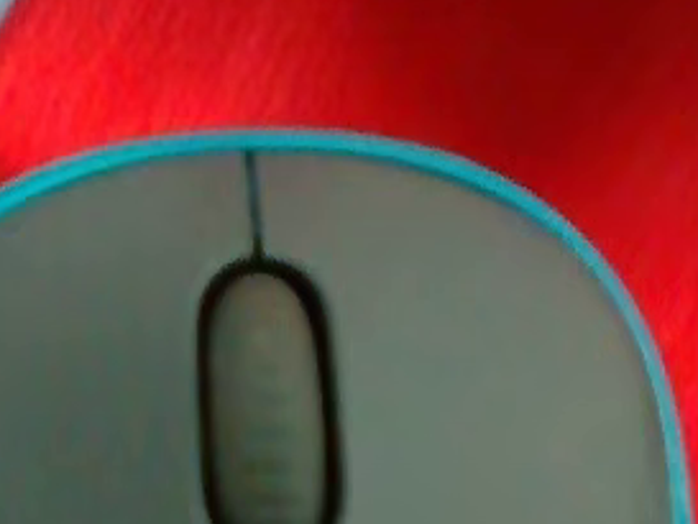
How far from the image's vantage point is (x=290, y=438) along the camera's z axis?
9.7 centimetres

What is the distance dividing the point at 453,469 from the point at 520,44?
16.0 cm

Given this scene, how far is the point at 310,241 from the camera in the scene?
10.1 centimetres

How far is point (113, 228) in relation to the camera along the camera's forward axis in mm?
99

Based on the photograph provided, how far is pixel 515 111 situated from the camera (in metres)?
0.252

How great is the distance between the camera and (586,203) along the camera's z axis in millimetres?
258

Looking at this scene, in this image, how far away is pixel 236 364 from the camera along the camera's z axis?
0.098 metres

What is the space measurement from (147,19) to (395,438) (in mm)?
150

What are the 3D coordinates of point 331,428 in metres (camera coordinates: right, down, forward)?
(-0.001, 0.010, 0.097)

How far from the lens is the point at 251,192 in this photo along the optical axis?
0.332ft

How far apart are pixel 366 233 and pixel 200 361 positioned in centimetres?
1.4

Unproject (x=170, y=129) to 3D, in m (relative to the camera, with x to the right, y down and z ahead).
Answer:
(-0.028, -0.021, 0.241)

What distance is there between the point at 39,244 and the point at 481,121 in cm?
16.0

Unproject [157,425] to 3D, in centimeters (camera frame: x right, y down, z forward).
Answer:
(-1.2, 1.0, 9.6)

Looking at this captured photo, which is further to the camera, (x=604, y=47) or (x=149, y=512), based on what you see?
(x=604, y=47)

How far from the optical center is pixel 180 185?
0.329 feet

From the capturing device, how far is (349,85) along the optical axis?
245 millimetres
